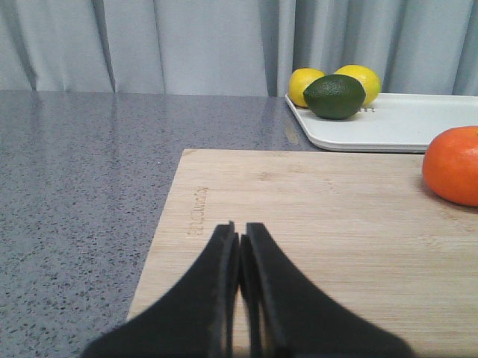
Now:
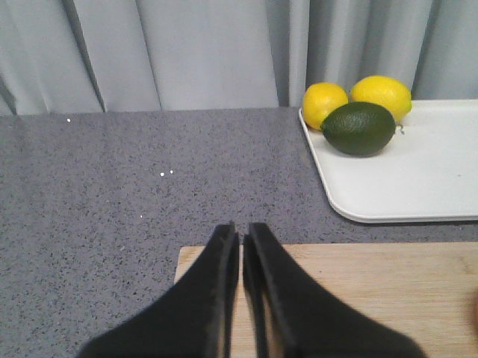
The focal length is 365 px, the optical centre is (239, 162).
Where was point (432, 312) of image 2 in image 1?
[391, 185]
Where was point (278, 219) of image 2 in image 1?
[267, 149]
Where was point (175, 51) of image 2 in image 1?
[181, 40]
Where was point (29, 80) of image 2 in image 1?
[52, 60]
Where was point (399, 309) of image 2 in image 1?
[364, 183]
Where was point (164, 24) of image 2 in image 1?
[174, 16]
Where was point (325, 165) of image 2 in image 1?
[309, 124]
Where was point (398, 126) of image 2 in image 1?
[369, 107]
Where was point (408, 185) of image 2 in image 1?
[377, 134]
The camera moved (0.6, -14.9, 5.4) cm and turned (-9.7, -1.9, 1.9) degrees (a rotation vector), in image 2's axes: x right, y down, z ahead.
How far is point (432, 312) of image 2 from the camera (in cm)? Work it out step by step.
Same point in image 1: (391, 185)
Lens distortion: small
Corrected for the turn = (391, 185) rotated by (9.7, 1.9, -1.9) degrees = (406, 118)
Parallax in y = 118 - 312 = -194 px
Pixels from centre = 118 - 162 = -44 px
Depth = (focal length * move down - pixels from centre * move ahead) / parallax = (365 * (-14.9) - (-44) * 5.4) / (-194) = (-5438.5 - (-237.6)) / (-194) = -5200.9 / (-194) = 26.8 cm
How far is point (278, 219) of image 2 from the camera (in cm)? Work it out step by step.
Same point in image 1: (267, 149)
Lens distortion: small
Corrected for the turn = (267, 149) rotated by (9.7, 1.9, -1.9) degrees = (278, 85)
Parallax in y = 85 - 219 = -134 px
Pixels from centre = 85 - 162 = -77 px
Depth = (focal length * move down - pixels from centre * move ahead) / parallax = (365 * (-14.9) - (-77) * 5.4) / (-134) = (-5438.5 - (-415.8)) / (-134) = -5022.7 / (-134) = 37.5 cm
